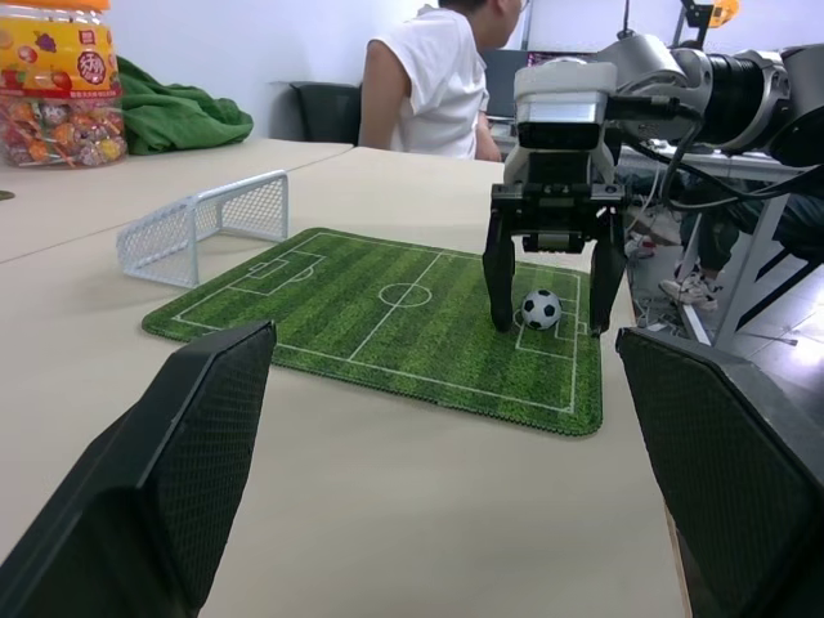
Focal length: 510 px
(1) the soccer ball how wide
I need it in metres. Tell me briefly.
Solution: The breadth of the soccer ball is about 0.022 metres.
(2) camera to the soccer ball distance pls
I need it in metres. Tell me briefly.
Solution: The z-distance from the camera to the soccer ball is 0.284 metres.
